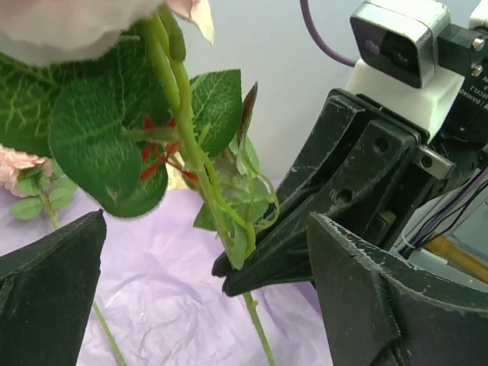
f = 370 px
- To pass between the green leaf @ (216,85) and the big pink rose @ (42,4) without going around either, which side of the green leaf should the fingers skim past, left or right?
- Left
- If you reflected this image in a mirror held along its side edge, would the reflection show the big pink rose @ (42,4) to the left or right of the green leaf?
- Right
